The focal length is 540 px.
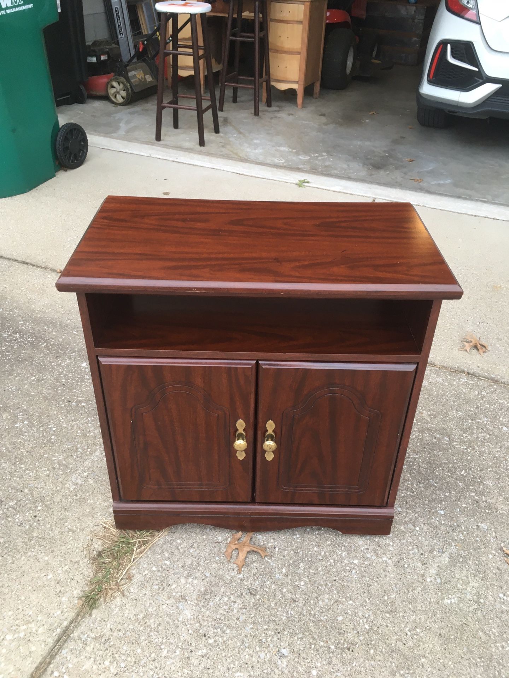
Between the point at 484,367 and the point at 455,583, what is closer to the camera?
the point at 455,583

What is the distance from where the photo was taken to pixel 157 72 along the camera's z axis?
6.14m

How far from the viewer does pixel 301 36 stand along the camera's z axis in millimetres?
5465

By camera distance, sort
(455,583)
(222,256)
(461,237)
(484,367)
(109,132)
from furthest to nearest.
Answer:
(109,132)
(461,237)
(484,367)
(455,583)
(222,256)

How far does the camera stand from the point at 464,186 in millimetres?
4184

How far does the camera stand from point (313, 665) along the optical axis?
1421 millimetres

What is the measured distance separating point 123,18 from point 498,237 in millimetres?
4981

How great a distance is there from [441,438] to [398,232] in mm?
972

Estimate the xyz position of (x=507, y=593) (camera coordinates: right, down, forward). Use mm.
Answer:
(756, 761, 1604)

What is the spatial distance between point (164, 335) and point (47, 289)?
1785mm

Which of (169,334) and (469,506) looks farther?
(469,506)

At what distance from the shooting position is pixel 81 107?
5734 millimetres

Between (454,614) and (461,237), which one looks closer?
(454,614)

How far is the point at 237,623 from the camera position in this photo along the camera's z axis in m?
1.51

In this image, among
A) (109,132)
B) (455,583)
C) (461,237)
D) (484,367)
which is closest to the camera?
(455,583)

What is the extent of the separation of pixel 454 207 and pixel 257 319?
285 cm

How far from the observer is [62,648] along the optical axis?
4.71ft

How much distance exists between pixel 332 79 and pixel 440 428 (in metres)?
5.67

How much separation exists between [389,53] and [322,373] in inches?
341

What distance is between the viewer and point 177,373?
4.63ft

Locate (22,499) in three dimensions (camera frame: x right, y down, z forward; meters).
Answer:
(-0.80, 0.55, 1.84)

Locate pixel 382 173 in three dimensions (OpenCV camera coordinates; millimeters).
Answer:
(1045, -1344, 4367)

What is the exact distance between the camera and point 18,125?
11.7 ft
